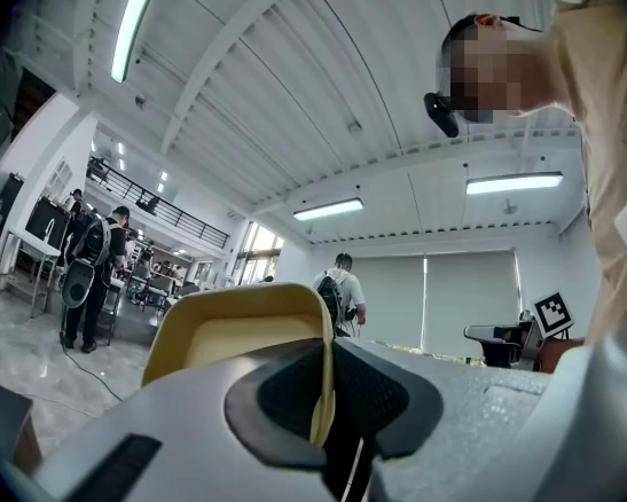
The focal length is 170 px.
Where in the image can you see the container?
[244, 328]

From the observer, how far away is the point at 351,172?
219.2 centimetres

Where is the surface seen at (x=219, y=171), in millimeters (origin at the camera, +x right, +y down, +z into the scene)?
(-1662, -1392, 2743)

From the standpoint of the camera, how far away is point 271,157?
2313 mm

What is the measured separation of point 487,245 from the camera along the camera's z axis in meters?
2.411

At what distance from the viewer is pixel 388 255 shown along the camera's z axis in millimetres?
3678

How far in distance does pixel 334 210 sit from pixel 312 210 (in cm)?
36.2

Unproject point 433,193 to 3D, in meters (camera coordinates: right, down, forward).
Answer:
(1.764, -0.871, 2.161)

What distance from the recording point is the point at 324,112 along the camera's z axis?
1.558 metres

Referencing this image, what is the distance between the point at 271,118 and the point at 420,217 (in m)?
2.782

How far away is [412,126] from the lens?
4.673ft

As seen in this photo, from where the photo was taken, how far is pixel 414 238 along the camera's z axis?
3.281 m

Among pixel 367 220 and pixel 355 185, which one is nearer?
pixel 355 185

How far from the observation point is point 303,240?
15.207ft

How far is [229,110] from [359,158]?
5.587 ft

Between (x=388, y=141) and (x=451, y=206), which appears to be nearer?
(x=388, y=141)

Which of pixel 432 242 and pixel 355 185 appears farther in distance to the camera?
pixel 432 242

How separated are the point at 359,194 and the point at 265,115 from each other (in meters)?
1.745
